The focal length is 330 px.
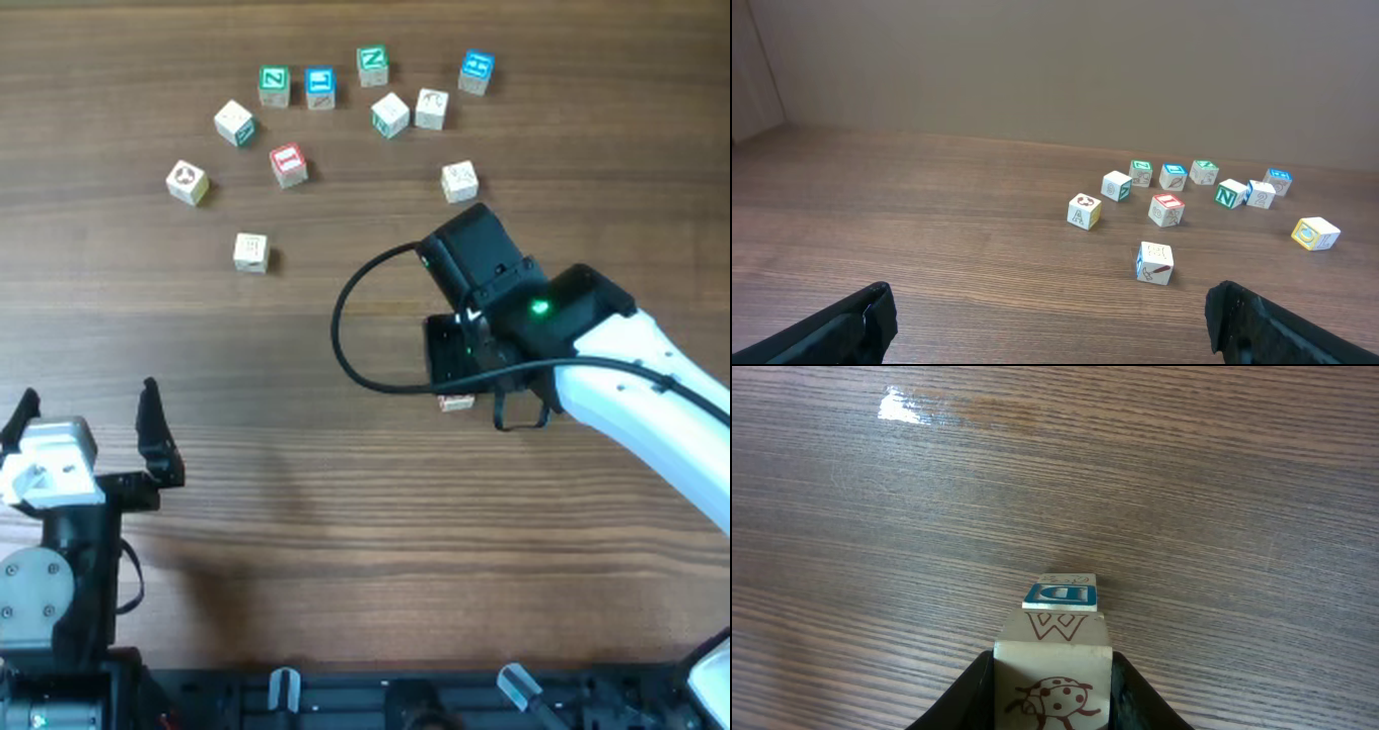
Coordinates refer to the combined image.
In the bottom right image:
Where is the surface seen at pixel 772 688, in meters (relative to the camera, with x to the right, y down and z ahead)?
(-0.190, 0.096, 0.221)

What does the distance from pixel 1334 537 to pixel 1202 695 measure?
11.2cm

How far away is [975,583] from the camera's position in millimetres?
195

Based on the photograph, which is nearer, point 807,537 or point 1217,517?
point 1217,517

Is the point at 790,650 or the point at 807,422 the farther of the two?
the point at 790,650

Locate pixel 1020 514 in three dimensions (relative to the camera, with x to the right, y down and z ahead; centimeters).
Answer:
(-1.9, -1.8, 18.6)

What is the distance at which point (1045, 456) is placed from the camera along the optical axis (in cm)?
18.0

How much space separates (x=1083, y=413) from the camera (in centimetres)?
17.6

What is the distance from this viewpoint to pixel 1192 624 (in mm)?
185

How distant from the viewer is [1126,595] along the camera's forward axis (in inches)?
7.35

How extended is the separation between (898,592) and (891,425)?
98 mm

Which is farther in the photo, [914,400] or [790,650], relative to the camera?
[790,650]

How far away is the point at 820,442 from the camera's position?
0.630ft

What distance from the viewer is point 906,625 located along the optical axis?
8.01 inches

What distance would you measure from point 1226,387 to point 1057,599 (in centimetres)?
13.8

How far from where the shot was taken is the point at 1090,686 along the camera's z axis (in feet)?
0.268

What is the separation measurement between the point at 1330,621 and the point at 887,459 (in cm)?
26.4
